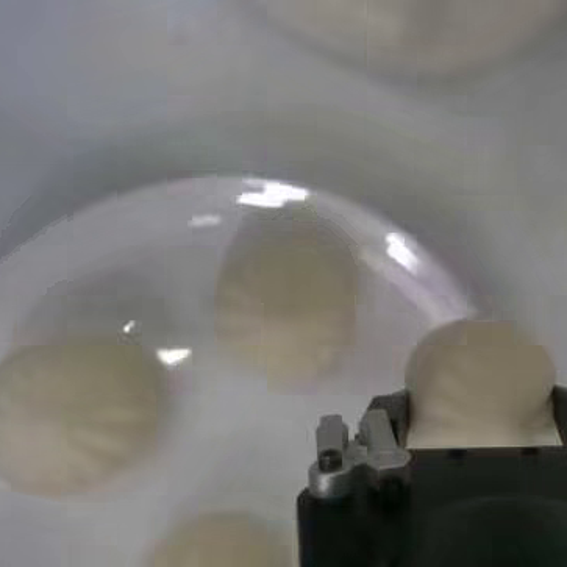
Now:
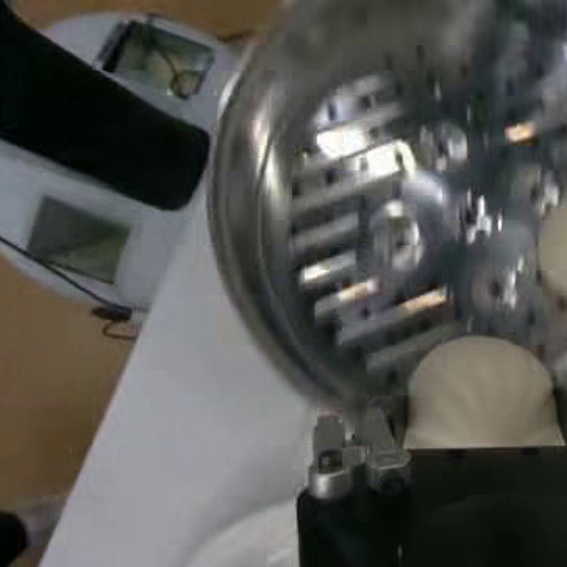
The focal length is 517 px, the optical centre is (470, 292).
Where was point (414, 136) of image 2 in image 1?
out of view
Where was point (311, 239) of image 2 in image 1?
out of view
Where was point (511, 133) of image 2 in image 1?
out of view
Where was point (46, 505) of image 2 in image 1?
out of view
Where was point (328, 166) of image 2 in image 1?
out of view
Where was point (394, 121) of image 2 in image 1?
out of view
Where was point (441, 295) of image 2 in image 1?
out of view
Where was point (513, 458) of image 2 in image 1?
on the gripper
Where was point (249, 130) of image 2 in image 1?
out of view
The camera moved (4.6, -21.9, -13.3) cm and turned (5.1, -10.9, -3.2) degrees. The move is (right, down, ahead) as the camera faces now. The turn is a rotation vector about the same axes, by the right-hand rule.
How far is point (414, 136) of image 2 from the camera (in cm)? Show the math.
In image 1: out of view, so can't triangulate
Depth ≈ 36.0 cm
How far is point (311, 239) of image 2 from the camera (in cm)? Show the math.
In image 1: out of view, so can't triangulate
Depth ≈ 34.7 cm
